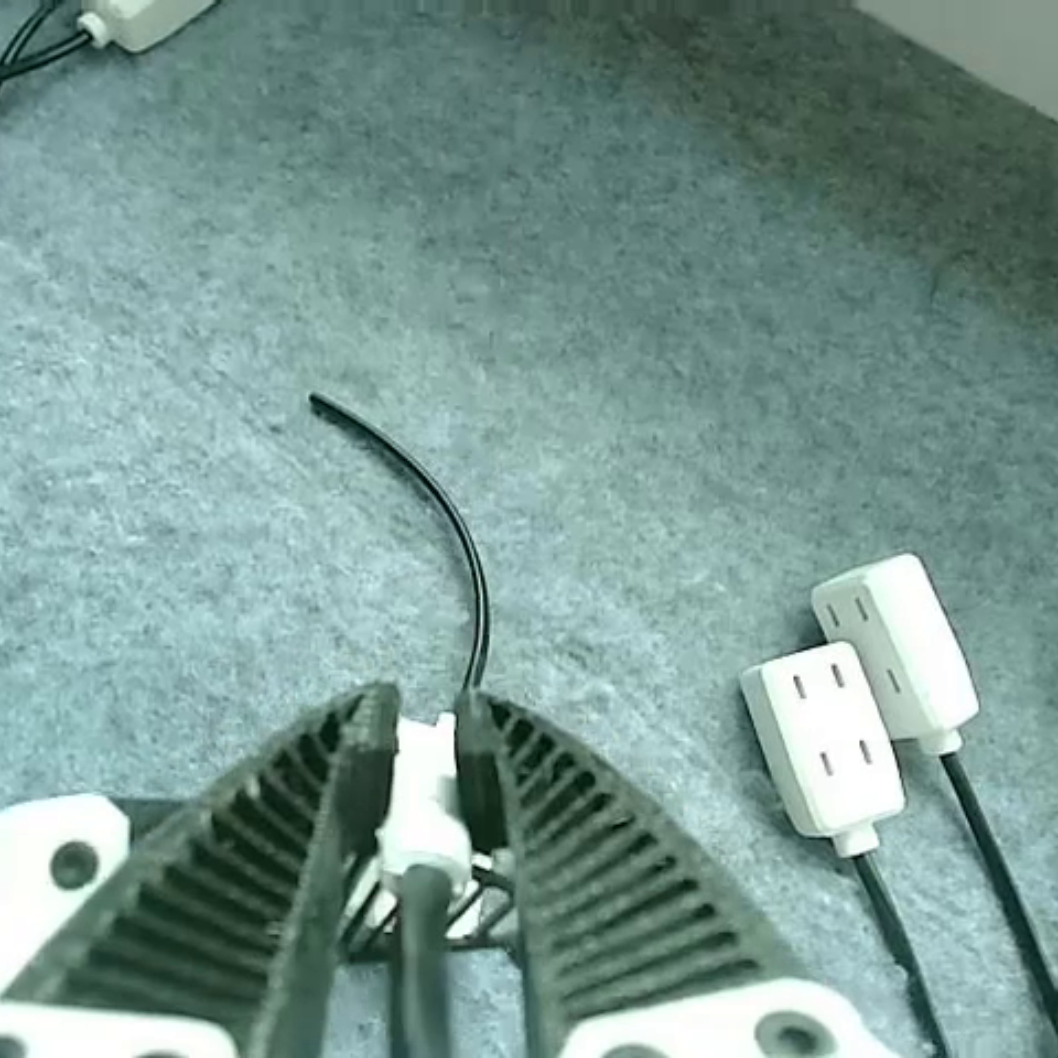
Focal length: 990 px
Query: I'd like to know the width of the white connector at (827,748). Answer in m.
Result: about 0.034 meters
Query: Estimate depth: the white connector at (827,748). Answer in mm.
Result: about 273 millimeters
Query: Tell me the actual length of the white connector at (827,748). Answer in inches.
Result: about 2.2 inches
